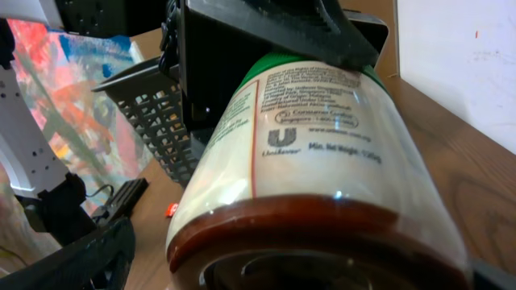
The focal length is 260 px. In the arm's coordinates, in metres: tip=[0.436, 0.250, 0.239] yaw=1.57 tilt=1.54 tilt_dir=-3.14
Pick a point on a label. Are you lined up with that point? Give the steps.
Label: at (310, 138)
Spot straight below the gripper: (255, 239)
Offset right in the picture ≈ 0.025 m
Offset up in the picture ≈ -0.020 m (measured parallel to the ground, though from here the point appears above the landing spot)
Picture right, in the arm's axes = (cos(yaw), sin(yaw)) = (cos(1.57), sin(1.57)) = (0.001, 1.000)
Picture up, in the arm's axes = (-sin(yaw), cos(yaw)) = (-1.000, 0.001)
Move = offset right · picture right + offset up · picture up = 0.025 · (0.001, 1.000) + (-0.020) · (-1.000, 0.001) = (0.020, 0.025) m
New position = tip + move = (0.436, 0.250) + (0.020, 0.025) = (0.456, 0.275) m
Distance to move = √(0.020² + 0.025²) = 0.032 m
Lined up (within 0.02 m)? 0.032 ≥ 0.02, so no
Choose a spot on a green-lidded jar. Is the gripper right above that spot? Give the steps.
Green-lidded jar: at (312, 213)
Spot straight below the gripper: (255, 239)
Offset right in the picture ≈ 0.022 m
Offset up in the picture ≈ -0.035 m (measured parallel to the ground, though from here the point appears above the landing spot)
Picture right, in the arm's axes = (cos(yaw), sin(yaw)) = (cos(1.57), sin(1.57)) = (0.001, 1.000)
Picture up, in the arm's axes = (-sin(yaw), cos(yaw)) = (-1.000, 0.001)
Move = offset right · picture right + offset up · picture up = 0.022 · (0.001, 1.000) + (-0.035) · (-1.000, 0.001) = (0.035, 0.022) m
New position = tip + move = (0.436, 0.250) + (0.035, 0.022) = (0.471, 0.272) m
Distance to move = √(0.035² + 0.022²) = 0.041 m
Lined up (within 0.02 m)? 0.041 ≥ 0.02, so no
